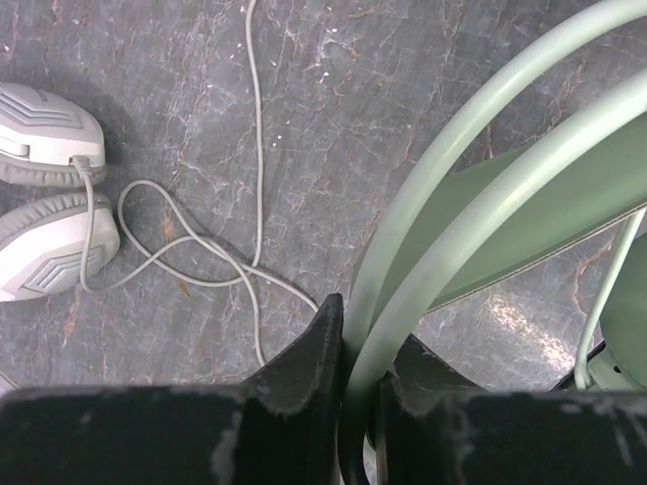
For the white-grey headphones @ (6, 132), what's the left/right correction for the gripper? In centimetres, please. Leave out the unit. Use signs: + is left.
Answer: 24.0
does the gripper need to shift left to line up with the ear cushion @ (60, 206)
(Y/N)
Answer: Y
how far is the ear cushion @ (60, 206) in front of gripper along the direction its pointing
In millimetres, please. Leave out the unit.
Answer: 147
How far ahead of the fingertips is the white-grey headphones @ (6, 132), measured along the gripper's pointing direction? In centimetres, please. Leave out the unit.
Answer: 16.9
